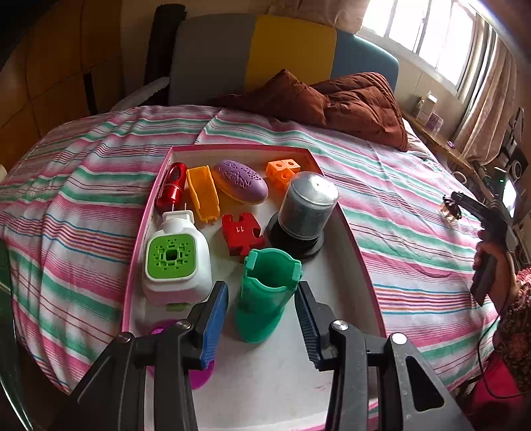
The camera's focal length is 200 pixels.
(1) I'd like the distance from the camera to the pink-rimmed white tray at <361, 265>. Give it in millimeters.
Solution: The camera is 159 millimeters from the pink-rimmed white tray at <361, 265>.
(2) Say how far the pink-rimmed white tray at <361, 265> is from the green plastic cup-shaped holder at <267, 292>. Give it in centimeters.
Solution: I'd say 9.8 centimeters.
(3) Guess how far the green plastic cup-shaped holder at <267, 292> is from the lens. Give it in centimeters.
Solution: Roughly 10.7 centimeters.
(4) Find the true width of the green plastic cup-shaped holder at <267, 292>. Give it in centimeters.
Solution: roughly 3.0 centimeters
